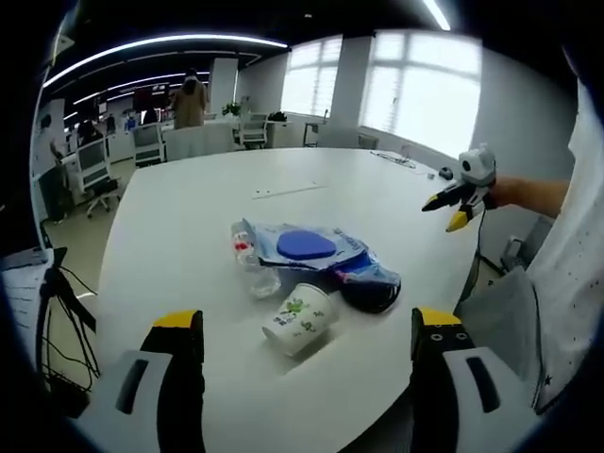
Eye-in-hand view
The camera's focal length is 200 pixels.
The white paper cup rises 0.063 m from the tabletop.
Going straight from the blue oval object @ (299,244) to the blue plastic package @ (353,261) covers 0.102 m.
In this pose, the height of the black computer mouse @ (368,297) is 0.034 m.
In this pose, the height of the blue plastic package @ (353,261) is 0.080 m.
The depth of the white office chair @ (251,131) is 3.066 m.
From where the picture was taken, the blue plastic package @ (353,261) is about 0.346 m away.
